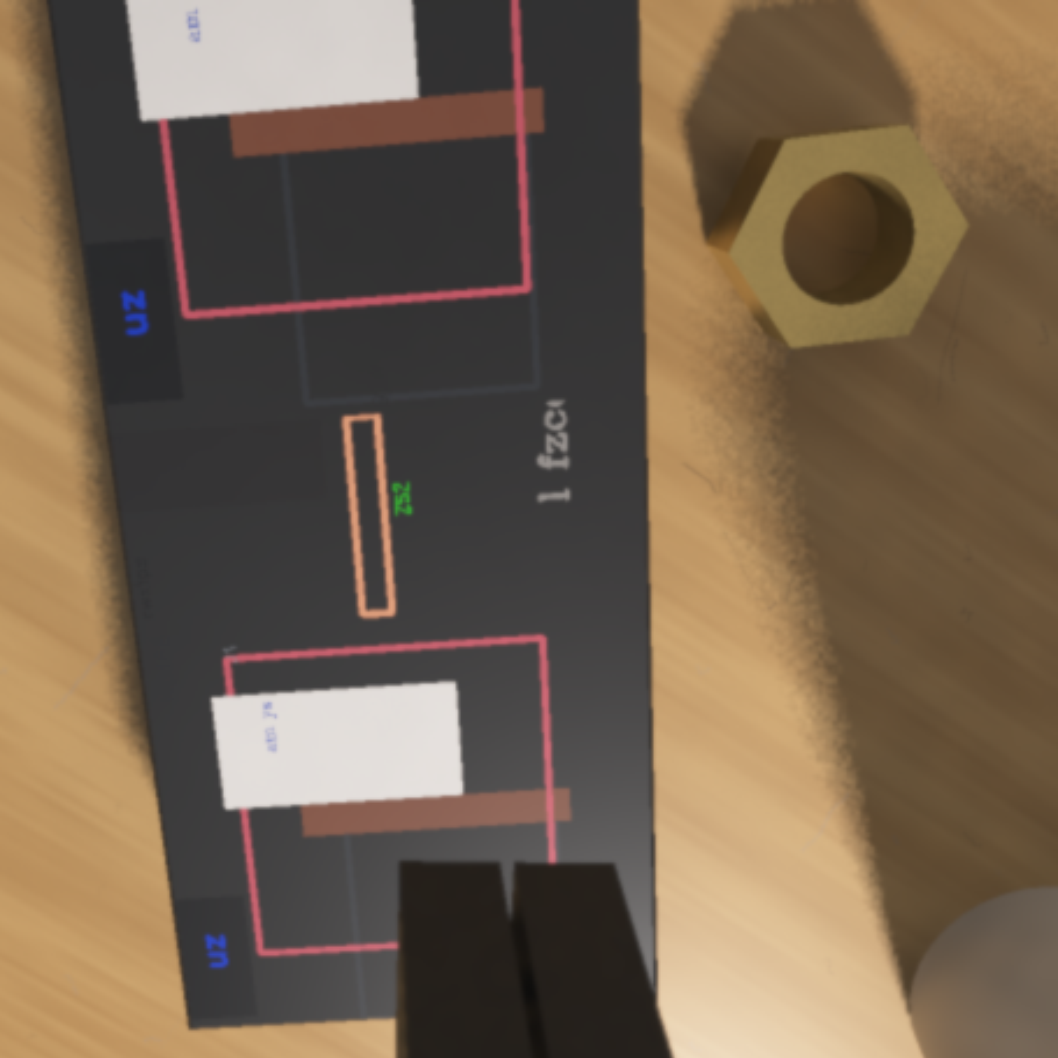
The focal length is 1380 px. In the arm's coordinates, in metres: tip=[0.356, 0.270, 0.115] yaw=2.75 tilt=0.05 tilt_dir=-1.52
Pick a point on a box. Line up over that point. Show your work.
Box: at (370, 456)
Spot straight below the gripper: (445, 513)
Error right in the picture ≈ -0.012 m
Error up in the picture ≈ 0.009 m
Picture right, in the arm's axes = (cos(yaw), sin(yaw)) = (cos(2.75), sin(2.75)) = (-0.924, 0.382)
Picture up, in the arm's axes = (-sin(yaw), cos(yaw)) = (-0.382, -0.924)
Move = error right × picture right + error up × picture up = -0.012 × (-0.924, 0.382) + 0.009 × (-0.382, -0.924) = (0.008, -0.013) m
New position = tip + move = (0.356, 0.270) + (0.008, -0.013) = (0.364, 0.257) m
Distance to move = √(0.008² + (-0.013)²) = 0.015 m
Lined up before the move (within 0.02 m)? 0.015 < 0.02, so yes
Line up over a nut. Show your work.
Nut: at (896, 252)
Spot straight below the gripper: (445, 513)
Error right in the picture ≈ 0.071 m
Error up in the picture ≈ 0.037 m
Picture right, in the arm's axes = (cos(yaw), sin(yaw)) = (cos(2.75), sin(2.75)) = (-0.924, 0.382)
Picture up, in the arm's axes = (-sin(yaw), cos(yaw)) = (-0.382, -0.924)
Move = error right × picture right + error up × picture up = 0.071 × (-0.924, 0.382) + 0.037 × (-0.382, -0.924) = (-0.080, -0.007) m
New position = tip + move = (0.356, 0.270) + (-0.080, -0.007) = (0.276, 0.263) m
Distance to move = √((-0.080)² + (-0.007)²) = 0.080 m
Lined up before the move (within 0.02 m)? 0.080 ≥ 0.02, so no
